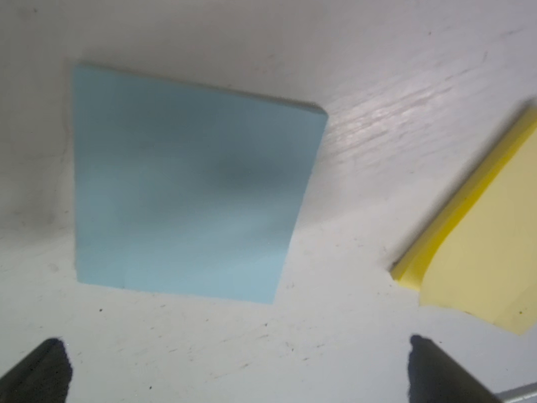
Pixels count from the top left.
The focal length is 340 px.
How wide does the light blue sticky note @ <196, 160> measure? Answer: 7.9 centimeters
